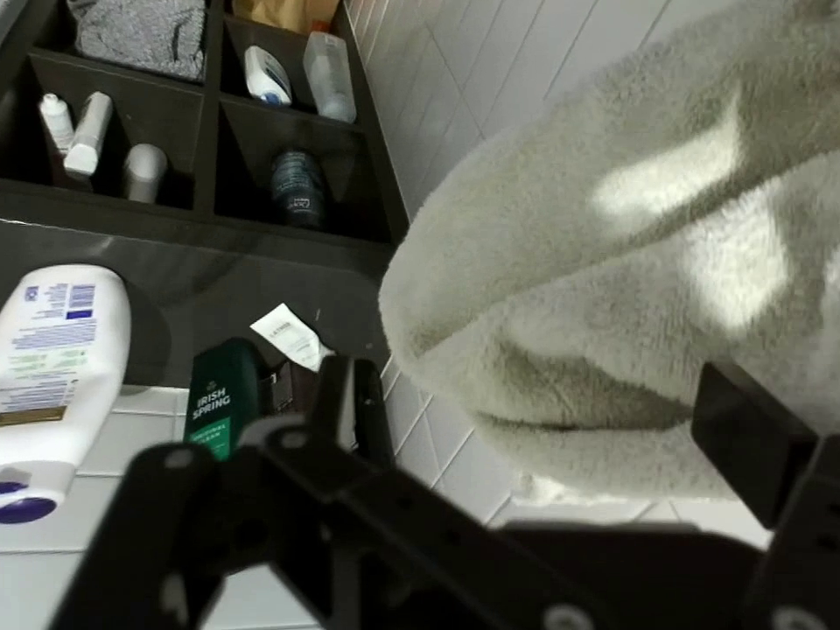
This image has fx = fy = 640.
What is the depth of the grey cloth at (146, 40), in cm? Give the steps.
Physical size ≈ 16.4 cm
Edges: (77, 40), (201, 40)
Size in the image = 201 - 77 = 124 px
Depth = focal length × physical size / size in the image = 640 × 16.4 / 124 = 84.6 cm
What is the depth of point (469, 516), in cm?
8.9
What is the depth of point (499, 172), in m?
0.251
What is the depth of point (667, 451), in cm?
17.2
